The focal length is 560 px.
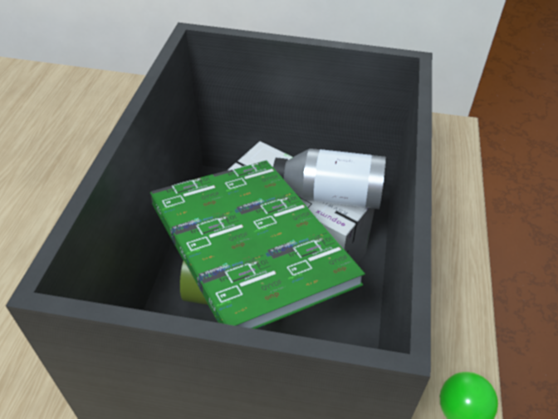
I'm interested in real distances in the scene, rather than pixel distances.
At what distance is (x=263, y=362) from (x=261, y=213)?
179mm

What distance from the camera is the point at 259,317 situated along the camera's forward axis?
0.453 metres

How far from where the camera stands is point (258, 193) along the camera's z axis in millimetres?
567

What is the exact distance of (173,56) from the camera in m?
0.630

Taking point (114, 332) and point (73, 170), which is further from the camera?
point (73, 170)

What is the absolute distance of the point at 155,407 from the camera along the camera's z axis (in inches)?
19.57

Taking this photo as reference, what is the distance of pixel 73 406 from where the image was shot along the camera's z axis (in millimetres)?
530

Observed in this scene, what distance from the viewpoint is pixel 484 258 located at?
2.342ft

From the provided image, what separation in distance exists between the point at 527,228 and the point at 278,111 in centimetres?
125.7

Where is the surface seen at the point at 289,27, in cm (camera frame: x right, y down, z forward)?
(1.9, -32.0, 98.7)

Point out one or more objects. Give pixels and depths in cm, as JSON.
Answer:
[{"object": "book", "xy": [253, 245], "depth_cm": 50.9}, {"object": "bottle", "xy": [335, 177], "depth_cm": 58.7}, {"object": "ball", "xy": [468, 397], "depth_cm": 53.2}]

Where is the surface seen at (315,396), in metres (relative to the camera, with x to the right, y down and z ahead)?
(0.027, 0.142, 0.424)

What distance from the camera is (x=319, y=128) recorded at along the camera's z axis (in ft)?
2.392

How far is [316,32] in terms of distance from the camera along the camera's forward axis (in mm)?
984

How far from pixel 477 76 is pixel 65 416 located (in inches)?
32.69

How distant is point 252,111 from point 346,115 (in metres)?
0.122

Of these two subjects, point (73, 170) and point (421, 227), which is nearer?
point (421, 227)

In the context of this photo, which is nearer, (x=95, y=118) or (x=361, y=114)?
(x=361, y=114)
